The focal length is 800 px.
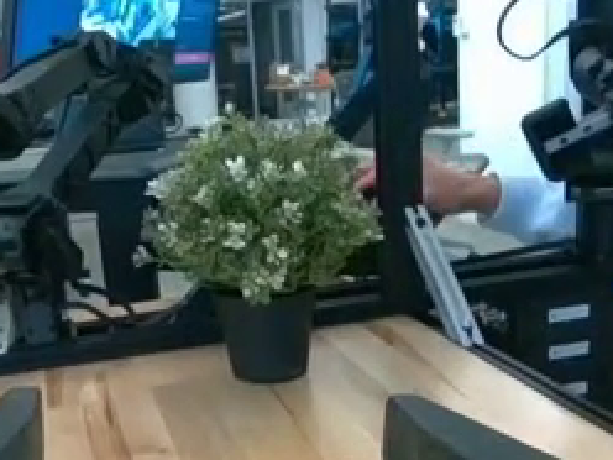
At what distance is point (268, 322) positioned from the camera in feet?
1.67

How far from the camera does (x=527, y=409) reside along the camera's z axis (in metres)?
0.47

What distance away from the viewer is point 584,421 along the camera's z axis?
1.501 feet

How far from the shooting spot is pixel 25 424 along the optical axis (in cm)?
8.8

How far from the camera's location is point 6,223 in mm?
598

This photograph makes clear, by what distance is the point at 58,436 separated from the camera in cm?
43.2

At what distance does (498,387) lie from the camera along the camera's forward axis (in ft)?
1.62
